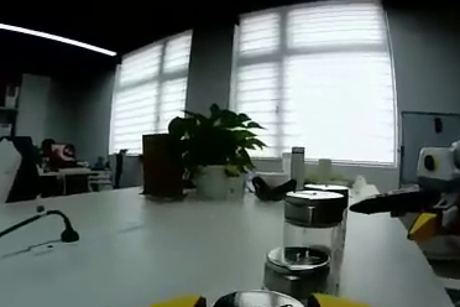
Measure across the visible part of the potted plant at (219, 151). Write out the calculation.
Actual size ≈ 30.7 cm
Edge pixels: (184, 161), (260, 141)
Apparent size = √((260 - 184)² + (161 - 141)²) = 79 px
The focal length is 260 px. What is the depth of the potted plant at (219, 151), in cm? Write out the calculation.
Distance = focal length × actual size / apparent size = 260 × 30.7 / 79 = 101.0 cm
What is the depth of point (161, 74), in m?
3.25
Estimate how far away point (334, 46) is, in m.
2.27
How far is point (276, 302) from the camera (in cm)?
10.4
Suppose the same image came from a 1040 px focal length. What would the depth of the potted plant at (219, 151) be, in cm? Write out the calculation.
Distance = focal length × actual size / apparent size = 1040 × 30.7 / 79 = 404.2 cm
